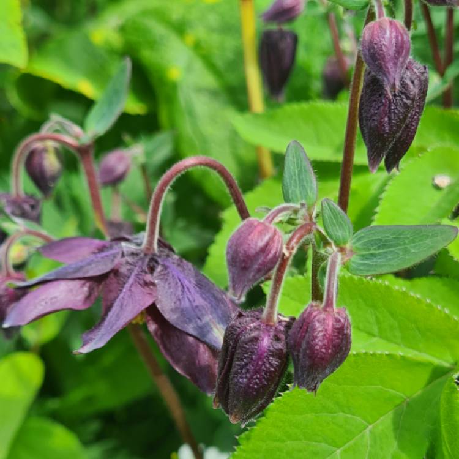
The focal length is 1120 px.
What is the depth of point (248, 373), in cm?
19.2
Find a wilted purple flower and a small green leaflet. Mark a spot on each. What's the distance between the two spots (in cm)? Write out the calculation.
Wilted purple flower: pixel (133, 295), depth ≈ 22.1 cm
Small green leaflet: pixel (109, 103), depth ≈ 27.7 cm
Offset across the image ≈ 4.6 cm
Depth offset = 27.7 − 22.1 = 5.6 cm
Total distance = √(offset across the image² + depth offset²) = √(4.6² + 5.6²) = 7.2 cm
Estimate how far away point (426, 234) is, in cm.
19.1
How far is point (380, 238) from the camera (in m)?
0.197
